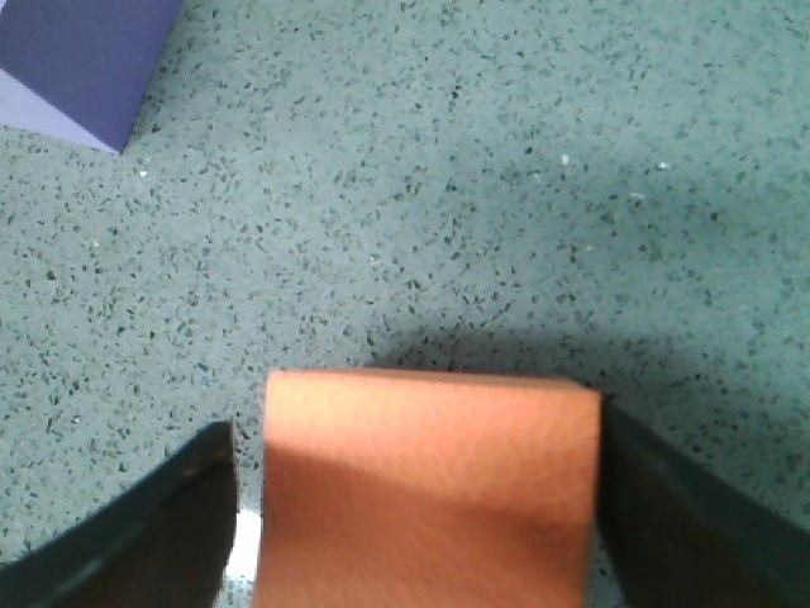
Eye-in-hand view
Measured in the wrist cam image, the purple block at pixel (77, 57)'s vertical distance from the end effector's aim line is 70 millimetres up.
The horizontal and vertical correction to target the orange block at pixel (423, 488) is 1 millimetre to the right and 1 millimetre down.
The picture puts the orange block at pixel (423, 488) at a depth of 110 millimetres.
